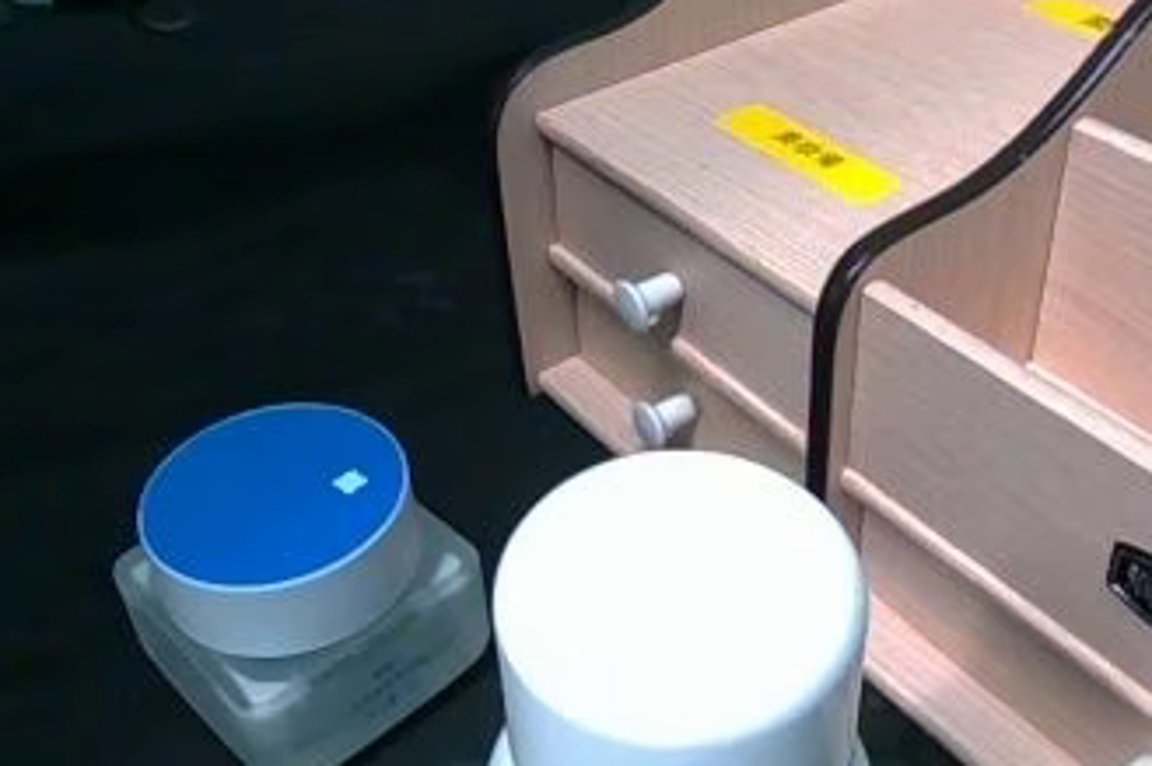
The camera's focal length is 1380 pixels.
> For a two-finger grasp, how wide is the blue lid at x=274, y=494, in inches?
2.1 inches.
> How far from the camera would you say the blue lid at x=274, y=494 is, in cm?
27.4 centimetres.
